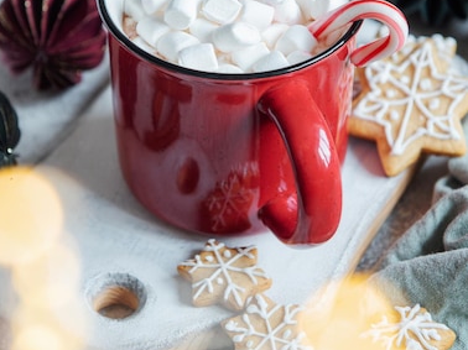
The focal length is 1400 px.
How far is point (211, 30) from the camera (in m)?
0.445
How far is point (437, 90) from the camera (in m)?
0.501
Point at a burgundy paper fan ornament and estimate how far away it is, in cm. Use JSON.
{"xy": [50, 30], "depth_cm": 51.9}
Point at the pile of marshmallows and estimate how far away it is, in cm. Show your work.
Position in the image: (228, 9)
Opposite edges: (124, 11), (347, 1)
Span in the image = √((347 - 124)² + (11 - 1)²) = 223 px
Real span ≈ 7.2 cm
Depth = focal length · real span / span in the image = 1400 · 7.2 / 223 = 45.2 cm
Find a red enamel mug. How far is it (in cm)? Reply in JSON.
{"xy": [242, 114], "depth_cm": 43.2}
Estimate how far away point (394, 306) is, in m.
0.445
